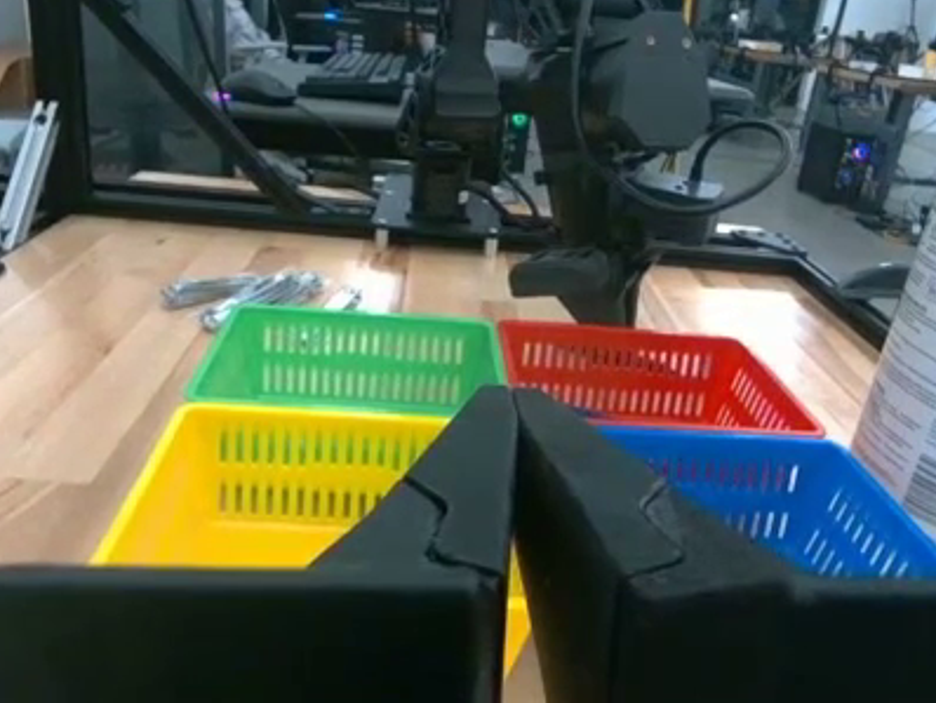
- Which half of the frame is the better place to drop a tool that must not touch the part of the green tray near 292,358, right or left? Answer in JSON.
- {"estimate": "right"}
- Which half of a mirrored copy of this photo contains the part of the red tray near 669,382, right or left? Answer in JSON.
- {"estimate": "left"}
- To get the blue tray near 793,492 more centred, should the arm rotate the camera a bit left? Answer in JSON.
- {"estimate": "no"}
